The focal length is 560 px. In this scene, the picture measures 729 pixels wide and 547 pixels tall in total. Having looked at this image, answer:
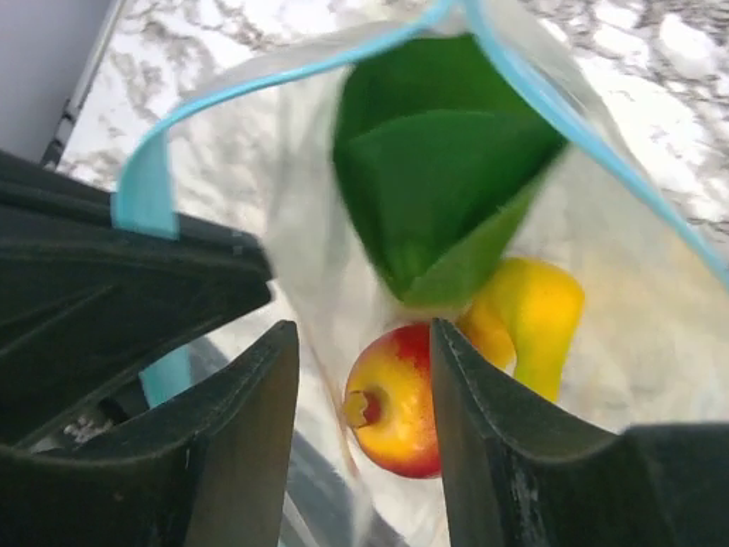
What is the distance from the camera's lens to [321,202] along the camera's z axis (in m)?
0.404

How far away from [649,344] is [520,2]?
0.714 ft

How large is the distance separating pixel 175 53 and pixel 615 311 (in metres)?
0.382

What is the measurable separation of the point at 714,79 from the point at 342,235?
246 millimetres

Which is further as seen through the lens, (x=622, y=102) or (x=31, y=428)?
(x=622, y=102)

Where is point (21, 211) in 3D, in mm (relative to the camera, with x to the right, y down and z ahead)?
(-69, -13, 113)

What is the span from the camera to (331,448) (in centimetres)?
42.9

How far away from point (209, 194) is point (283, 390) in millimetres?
354

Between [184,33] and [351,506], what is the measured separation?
39.3 cm

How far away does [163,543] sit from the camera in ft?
0.199

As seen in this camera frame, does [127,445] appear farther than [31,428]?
No

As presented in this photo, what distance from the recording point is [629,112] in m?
0.307

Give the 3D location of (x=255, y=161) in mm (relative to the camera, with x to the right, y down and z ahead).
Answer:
(-84, -86, 426)

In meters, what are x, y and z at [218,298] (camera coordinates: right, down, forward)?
(-0.035, 0.006, 0.135)

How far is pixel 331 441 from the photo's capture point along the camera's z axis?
428 millimetres

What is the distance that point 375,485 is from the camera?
0.417m

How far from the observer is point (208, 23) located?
429mm

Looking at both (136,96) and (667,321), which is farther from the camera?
(136,96)

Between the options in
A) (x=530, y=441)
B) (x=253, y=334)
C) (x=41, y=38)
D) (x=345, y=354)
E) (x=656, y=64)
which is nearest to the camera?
(x=530, y=441)

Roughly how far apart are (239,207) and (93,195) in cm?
31.7

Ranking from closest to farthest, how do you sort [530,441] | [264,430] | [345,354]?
[530,441] → [264,430] → [345,354]

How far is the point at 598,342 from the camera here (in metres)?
0.332

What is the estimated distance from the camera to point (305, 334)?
1.393 ft
